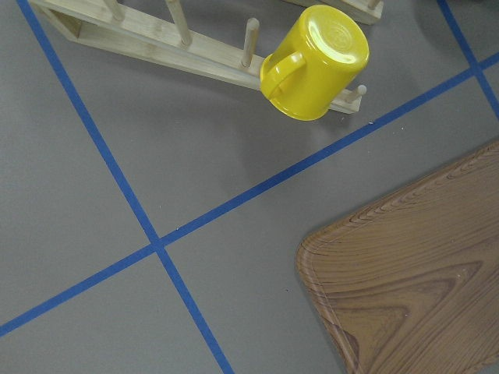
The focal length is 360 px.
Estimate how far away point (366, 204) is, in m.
0.394
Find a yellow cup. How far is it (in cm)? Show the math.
Location: (323, 52)
Edges: (284, 38), (343, 88)
Apparent size = sqrt((343 - 284)^2 + (88 - 38)^2) = 77 px
Physical size ≈ 6.3 cm
Distance = focal length * physical size / apparent size = 360 * 6.3 / 77 = 29.5 cm
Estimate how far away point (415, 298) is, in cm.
38.4
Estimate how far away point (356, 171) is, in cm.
39.4
